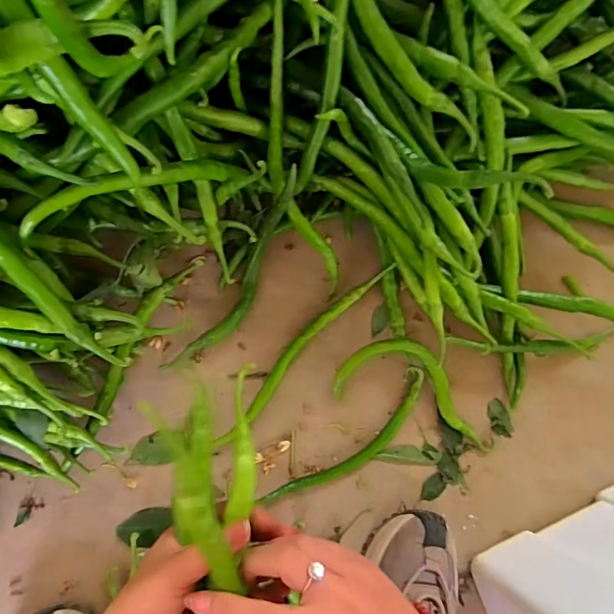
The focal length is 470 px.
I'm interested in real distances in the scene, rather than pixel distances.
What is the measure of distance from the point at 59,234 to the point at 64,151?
0.082 metres

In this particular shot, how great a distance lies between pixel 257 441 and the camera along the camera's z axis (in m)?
0.465

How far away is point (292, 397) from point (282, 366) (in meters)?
0.038

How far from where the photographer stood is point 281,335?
1.580ft

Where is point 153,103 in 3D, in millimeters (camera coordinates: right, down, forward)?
(-106, -134, 332)

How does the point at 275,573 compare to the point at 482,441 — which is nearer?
the point at 275,573

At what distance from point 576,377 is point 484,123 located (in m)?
0.306

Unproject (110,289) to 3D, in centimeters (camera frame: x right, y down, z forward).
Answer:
(-18.0, -1.2, 41.8)

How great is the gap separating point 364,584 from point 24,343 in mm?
267

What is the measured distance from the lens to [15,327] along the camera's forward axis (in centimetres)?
29.9

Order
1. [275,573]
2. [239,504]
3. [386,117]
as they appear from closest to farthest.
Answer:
[275,573], [239,504], [386,117]

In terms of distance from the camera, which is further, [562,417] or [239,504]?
[562,417]

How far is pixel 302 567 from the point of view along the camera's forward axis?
235 mm

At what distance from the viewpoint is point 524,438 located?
0.535 m

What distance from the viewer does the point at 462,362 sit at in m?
0.553

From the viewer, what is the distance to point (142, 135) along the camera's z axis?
37.6 cm

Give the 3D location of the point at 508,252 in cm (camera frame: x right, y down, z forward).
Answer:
(18.7, -4.5, 46.7)

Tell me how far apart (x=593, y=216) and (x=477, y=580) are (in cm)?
42.8

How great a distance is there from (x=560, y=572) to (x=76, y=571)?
47.1 centimetres

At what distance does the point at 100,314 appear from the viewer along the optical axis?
32.4 centimetres

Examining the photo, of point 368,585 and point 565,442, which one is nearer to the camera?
point 368,585

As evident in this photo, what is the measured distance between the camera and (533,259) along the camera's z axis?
561mm

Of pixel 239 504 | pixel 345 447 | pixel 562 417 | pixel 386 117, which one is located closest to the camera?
pixel 239 504
